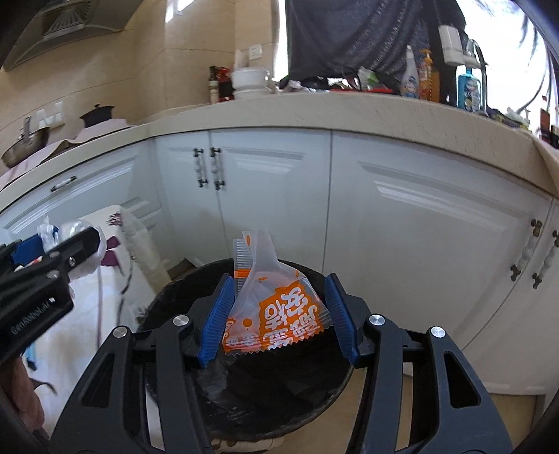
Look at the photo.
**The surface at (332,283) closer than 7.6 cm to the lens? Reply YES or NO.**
NO

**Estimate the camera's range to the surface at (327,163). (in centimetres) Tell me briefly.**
I'd estimate 37.0 cm.

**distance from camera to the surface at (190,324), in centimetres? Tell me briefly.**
Approximately 7.1 cm.

